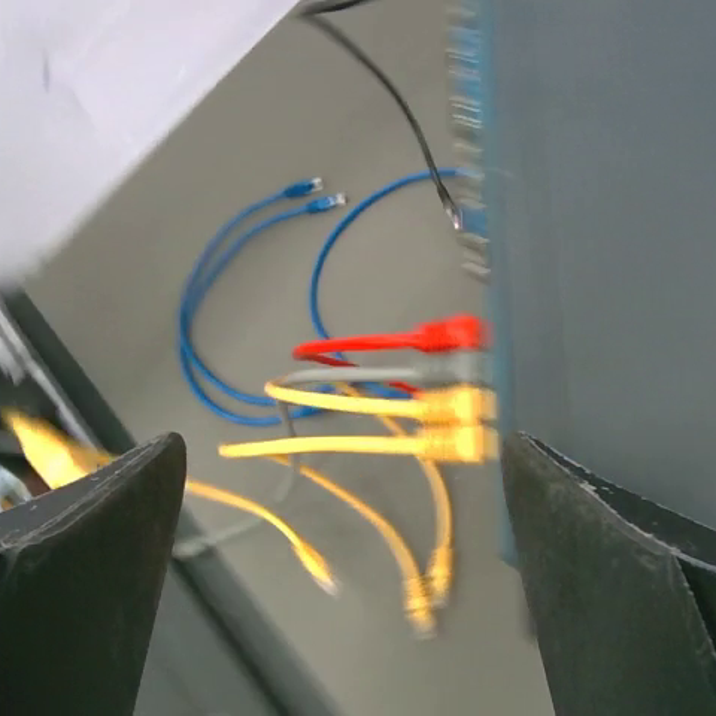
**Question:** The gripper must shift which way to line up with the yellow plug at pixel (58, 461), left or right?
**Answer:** Going by the photo, left.

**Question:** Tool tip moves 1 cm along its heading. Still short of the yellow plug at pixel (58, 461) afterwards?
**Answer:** Yes.

